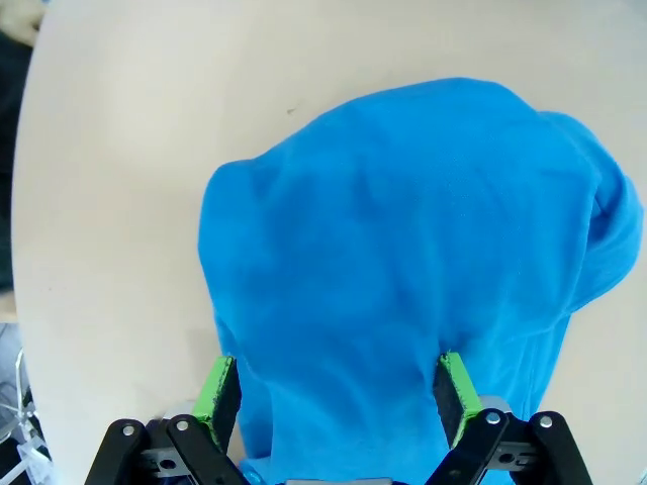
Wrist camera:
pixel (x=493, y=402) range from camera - 10.2 cm
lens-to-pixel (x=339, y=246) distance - 12.9 cm
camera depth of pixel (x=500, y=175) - 12.7 cm
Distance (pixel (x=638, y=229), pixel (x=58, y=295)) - 36.4 cm
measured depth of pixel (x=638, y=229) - 14.5 cm
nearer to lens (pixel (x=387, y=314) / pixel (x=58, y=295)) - Pixel (x=387, y=314)
